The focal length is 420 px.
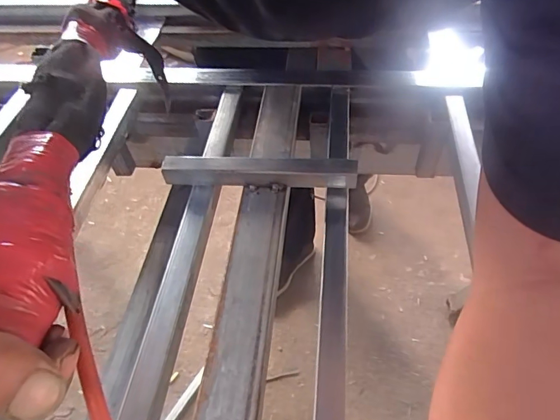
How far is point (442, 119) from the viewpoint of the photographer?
42.8 centimetres

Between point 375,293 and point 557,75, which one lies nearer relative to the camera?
point 557,75

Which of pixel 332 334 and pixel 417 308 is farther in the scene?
pixel 417 308

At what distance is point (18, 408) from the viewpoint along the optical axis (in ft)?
0.471

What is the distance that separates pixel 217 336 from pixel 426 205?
1.283m

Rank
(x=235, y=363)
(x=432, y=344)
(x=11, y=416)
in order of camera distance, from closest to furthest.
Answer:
(x=11, y=416) < (x=235, y=363) < (x=432, y=344)

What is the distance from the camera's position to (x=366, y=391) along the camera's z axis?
3.409 ft

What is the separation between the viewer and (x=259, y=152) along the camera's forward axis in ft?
1.326

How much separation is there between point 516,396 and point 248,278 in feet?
0.610

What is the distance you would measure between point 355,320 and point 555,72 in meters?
1.073

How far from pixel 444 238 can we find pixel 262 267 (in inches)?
46.36

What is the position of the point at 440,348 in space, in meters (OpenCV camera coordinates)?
(0.454, 0.391, 1.151)

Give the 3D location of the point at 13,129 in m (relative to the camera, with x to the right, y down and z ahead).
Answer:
(-0.284, -0.086, 0.470)

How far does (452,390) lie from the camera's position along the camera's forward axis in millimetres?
213

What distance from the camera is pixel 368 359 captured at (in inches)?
42.93

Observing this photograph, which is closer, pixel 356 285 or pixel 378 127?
pixel 378 127

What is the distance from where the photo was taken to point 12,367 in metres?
0.141

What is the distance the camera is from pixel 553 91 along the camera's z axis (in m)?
0.178

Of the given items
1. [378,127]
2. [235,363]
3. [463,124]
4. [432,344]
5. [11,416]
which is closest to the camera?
[11,416]

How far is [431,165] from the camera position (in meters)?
0.453

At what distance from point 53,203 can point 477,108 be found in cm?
40.4

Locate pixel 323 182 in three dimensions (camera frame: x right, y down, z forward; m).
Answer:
(0.038, -0.024, 0.364)

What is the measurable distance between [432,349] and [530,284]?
1040 mm
